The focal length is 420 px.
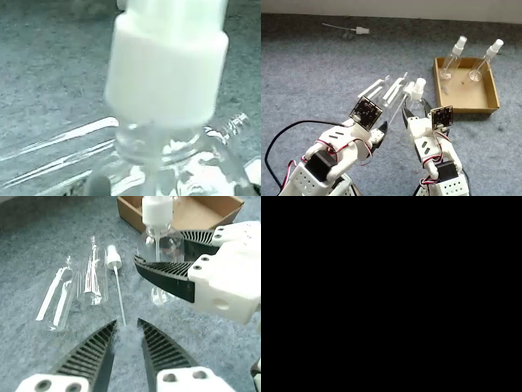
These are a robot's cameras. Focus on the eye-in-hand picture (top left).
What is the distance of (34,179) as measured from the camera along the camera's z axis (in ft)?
0.902

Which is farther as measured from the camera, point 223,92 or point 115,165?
point 223,92

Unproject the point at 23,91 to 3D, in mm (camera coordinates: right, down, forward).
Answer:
(-84, -5, 349)

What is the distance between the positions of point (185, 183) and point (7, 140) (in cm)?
23.1

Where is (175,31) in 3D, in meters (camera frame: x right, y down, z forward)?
(0.008, -0.013, 0.080)

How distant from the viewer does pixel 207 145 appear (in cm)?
10.2

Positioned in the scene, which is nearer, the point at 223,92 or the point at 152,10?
the point at 152,10

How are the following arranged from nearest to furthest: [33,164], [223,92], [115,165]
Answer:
[115,165]
[33,164]
[223,92]

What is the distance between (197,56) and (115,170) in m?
0.037

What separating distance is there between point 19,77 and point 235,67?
0.177 m

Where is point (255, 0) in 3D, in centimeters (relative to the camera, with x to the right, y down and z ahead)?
(12.4, -9.7, 41.3)

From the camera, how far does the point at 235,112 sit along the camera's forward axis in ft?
0.964

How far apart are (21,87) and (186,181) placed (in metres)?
0.278

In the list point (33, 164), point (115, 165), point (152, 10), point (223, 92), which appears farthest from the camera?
point (223, 92)

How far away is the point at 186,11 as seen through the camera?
79 millimetres

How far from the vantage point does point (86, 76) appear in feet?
1.159

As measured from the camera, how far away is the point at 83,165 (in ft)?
0.908

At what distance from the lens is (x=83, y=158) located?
0.281 metres

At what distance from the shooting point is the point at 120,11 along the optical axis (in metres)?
0.432

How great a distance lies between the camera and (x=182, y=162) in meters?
0.097

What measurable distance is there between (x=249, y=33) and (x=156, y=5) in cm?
30.9

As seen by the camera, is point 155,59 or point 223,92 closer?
point 155,59
